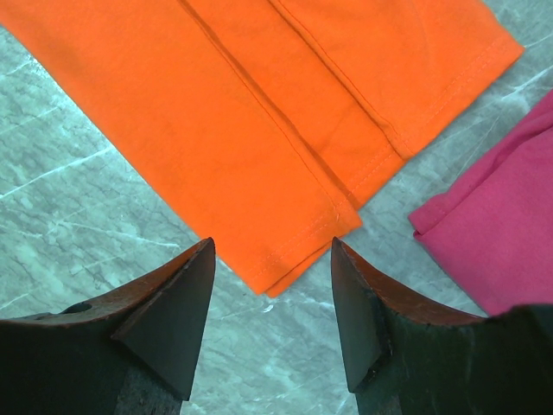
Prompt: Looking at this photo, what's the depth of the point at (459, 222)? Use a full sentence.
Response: In camera coordinates, the point at (459, 222) has a depth of 21.6 cm.

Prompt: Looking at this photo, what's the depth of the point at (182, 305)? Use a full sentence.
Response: In camera coordinates, the point at (182, 305) has a depth of 10.3 cm.

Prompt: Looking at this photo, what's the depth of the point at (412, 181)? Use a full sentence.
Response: In camera coordinates, the point at (412, 181) has a depth of 23.9 cm.

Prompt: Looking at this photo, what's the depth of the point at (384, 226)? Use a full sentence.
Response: In camera coordinates, the point at (384, 226) has a depth of 24.5 cm.

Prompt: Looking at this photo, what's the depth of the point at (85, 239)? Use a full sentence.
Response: In camera coordinates, the point at (85, 239) has a depth of 25.6 cm.

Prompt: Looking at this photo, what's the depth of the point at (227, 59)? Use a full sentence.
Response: In camera coordinates, the point at (227, 59) has a depth of 22.4 cm.

